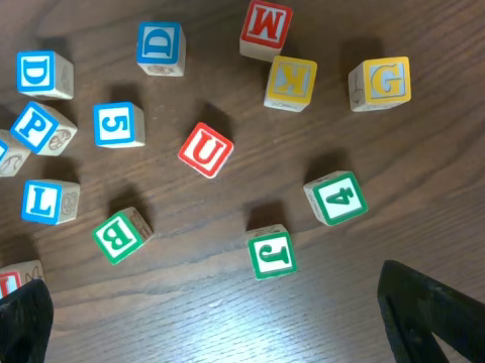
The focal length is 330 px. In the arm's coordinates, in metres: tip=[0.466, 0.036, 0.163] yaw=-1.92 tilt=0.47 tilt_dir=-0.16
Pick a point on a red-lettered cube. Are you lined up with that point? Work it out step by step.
Red-lettered cube: pixel (205, 151)
Going straight down, the gripper lands at: (225, 229)
Gap right in the picture ~ -0.013 m
Gap up in the picture ~ 0.059 m
Picture right, in the arm's axes = (cos(yaw), sin(yaw)) = (cos(-1.92), sin(-1.92)) = (-0.342, -0.940)
Picture up, in the arm's axes = (-sin(yaw), cos(yaw)) = (0.940, -0.342)
Move = gap right * picture right + gap up * picture up = -0.013 * (-0.342, -0.940) + 0.059 * (0.940, -0.342) = (0.060, -0.008) m
Goal = tip + move = (0.466, 0.036) + (0.060, -0.008) = (0.526, 0.028) m
Distance to move = sqrt(0.060**2 + (-0.008)**2) = 0.061 m
Lined up (within 0.02 m)? 0.061 >= 0.02, so no
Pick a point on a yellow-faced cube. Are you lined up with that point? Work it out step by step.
Yellow-faced cube: pixel (291, 80)
Going straight down, the gripper lands at: (225, 229)
Gap right in the picture ~ 0.047 m
Gap up in the picture ~ 0.108 m
Picture right, in the arm's axes = (cos(yaw), sin(yaw)) = (cos(-1.92), sin(-1.92)) = (-0.342, -0.940)
Picture up, in the arm's axes = (-sin(yaw), cos(yaw)) = (0.940, -0.342)
Move = gap right * picture right + gap up * picture up = 0.047 * (-0.342, -0.940) + 0.108 * (0.940, -0.342) = (0.085, -0.081) m
Goal = tip + move = (0.466, 0.036) + (0.085, -0.081) = (0.551, -0.045) m
Distance to move = sqrt(0.085**2 + (-0.081)**2) = 0.117 m
Lined up (within 0.02 m)? 0.117 >= 0.02, so no
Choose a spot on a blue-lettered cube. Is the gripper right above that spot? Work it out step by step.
Blue-lettered cube: pixel (43, 70)
Going straight down, the gripper lands at: (225, 229)
Gap right in the picture ~ -0.135 m
Gap up in the picture ~ 0.121 m
Picture right, in the arm's axes = (cos(yaw), sin(yaw)) = (cos(-1.92), sin(-1.92)) = (-0.342, -0.940)
Picture up, in the arm's axes = (-sin(yaw), cos(yaw)) = (0.940, -0.342)
Move = gap right * picture right + gap up * picture up = -0.135 * (-0.342, -0.940) + 0.121 * (0.940, -0.342) = (0.160, 0.086) m
Goal = tip + move = (0.466, 0.036) + (0.160, 0.086) = (0.626, 0.122) m
Distance to move = sqrt(0.160**2 + 0.086**2) = 0.182 m
Lined up (within 0.02 m)? 0.182 >= 0.02, so no
